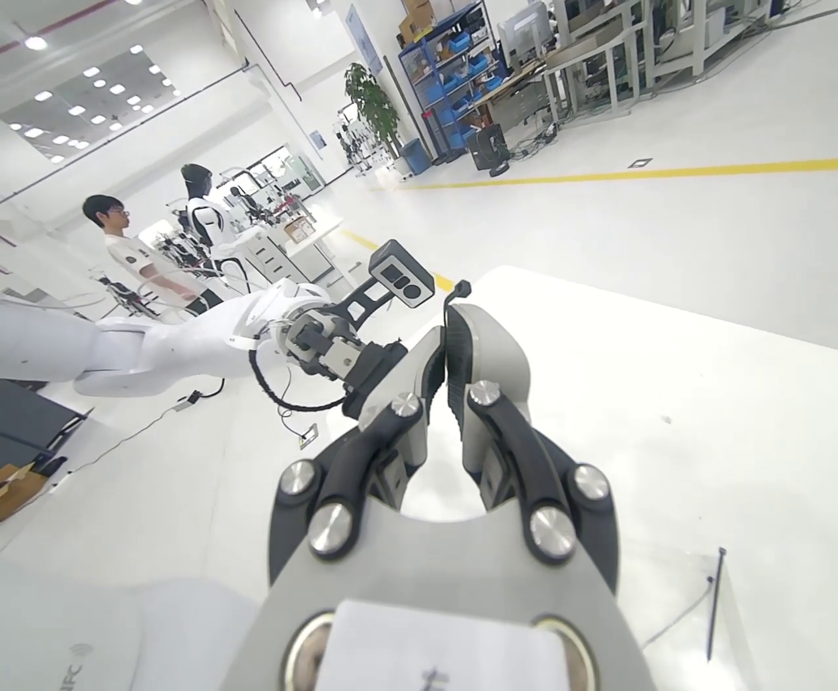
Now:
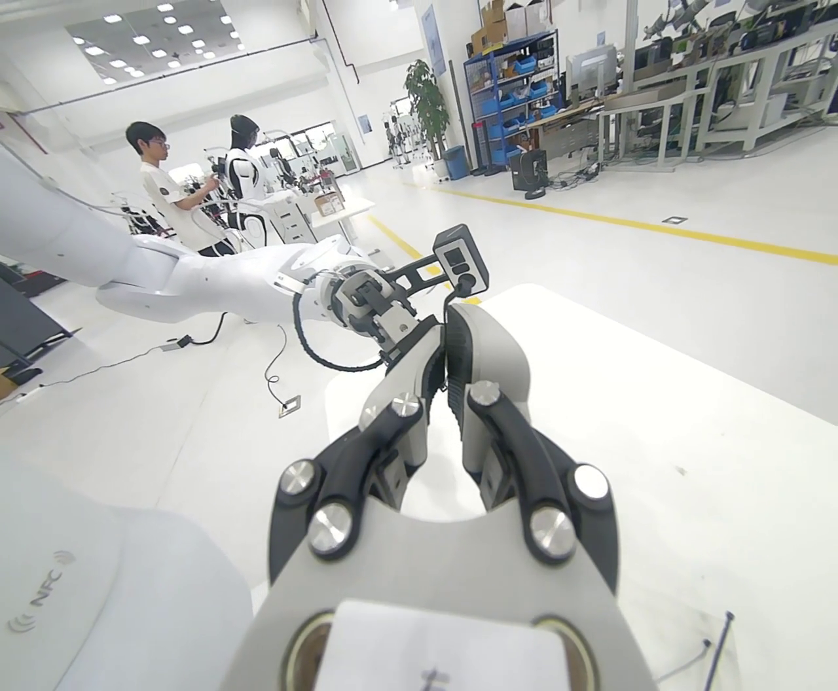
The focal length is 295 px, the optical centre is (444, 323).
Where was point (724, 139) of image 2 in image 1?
[672, 68]
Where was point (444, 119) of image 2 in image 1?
[393, 116]
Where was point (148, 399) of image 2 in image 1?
[173, 460]
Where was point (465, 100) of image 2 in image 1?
[408, 92]
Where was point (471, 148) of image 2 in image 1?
[426, 139]
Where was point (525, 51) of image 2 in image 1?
[456, 28]
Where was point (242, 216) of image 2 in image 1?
[217, 262]
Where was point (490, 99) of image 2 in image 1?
[433, 85]
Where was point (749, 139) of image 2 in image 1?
[697, 62]
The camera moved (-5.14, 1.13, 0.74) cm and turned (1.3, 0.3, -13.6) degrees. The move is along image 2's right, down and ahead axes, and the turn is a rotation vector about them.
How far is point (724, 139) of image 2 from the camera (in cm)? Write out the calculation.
Match in image 1: (672, 68)
Lens distortion: small
Corrected for the turn = (672, 68) rotated by (-1.3, -0.3, 13.6) degrees = (717, 139)
Shift in x = 717 - 724 = -7 px, too small to triangulate
Depth ≈ 269.6 cm
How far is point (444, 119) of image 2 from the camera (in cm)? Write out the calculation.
Match in image 1: (393, 116)
Lens distortion: small
Corrected for the turn = (393, 116) rotated by (-1.3, -0.3, 13.6) degrees = (441, 119)
Shift in x = 441 - 444 = -3 px, too small to triangulate
Depth ≈ 461.5 cm
